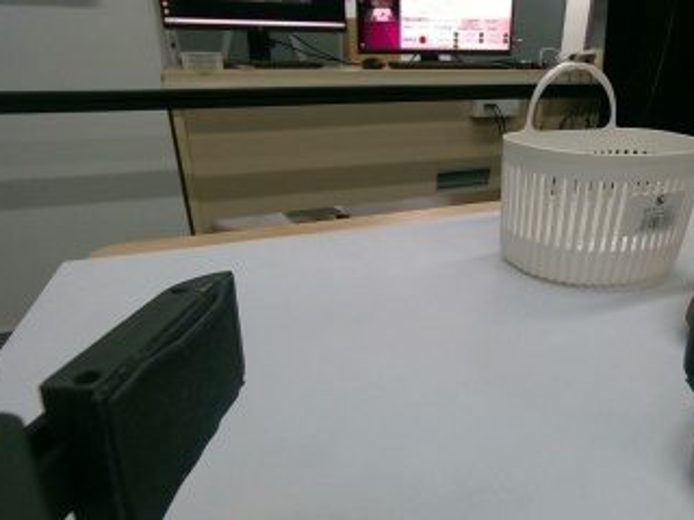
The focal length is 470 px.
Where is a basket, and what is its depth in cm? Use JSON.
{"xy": [601, 183], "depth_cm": 32.1}
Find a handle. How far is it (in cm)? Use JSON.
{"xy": [569, 66], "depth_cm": 39.9}
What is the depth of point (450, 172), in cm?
165.4
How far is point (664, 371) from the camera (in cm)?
26.2
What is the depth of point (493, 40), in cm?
180.9
